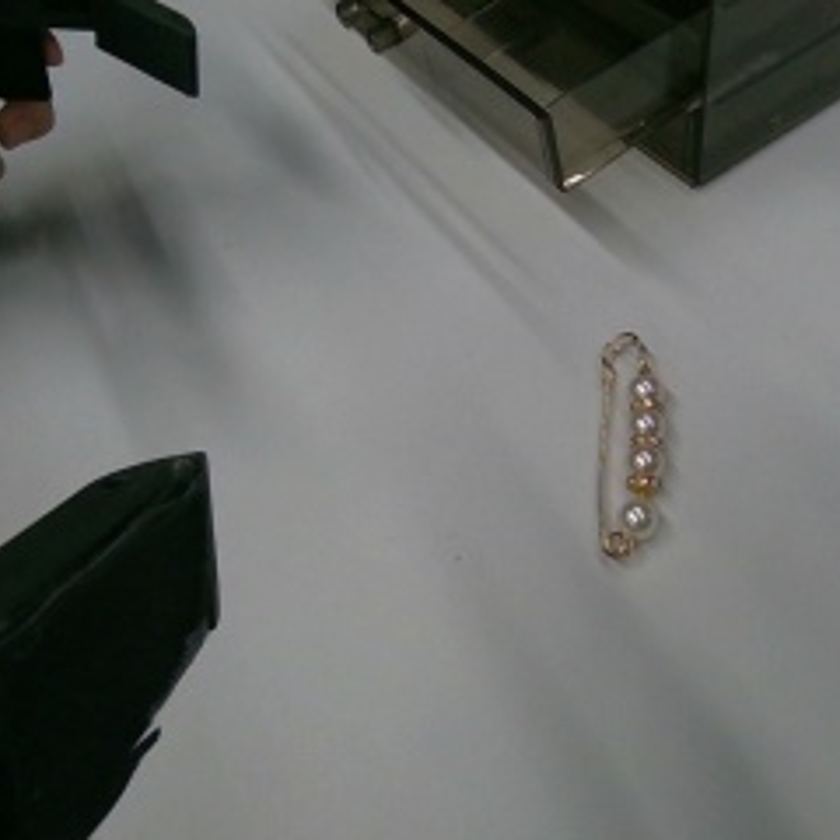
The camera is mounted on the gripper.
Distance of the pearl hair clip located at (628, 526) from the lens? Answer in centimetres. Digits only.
22
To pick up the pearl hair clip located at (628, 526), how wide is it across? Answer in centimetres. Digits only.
2
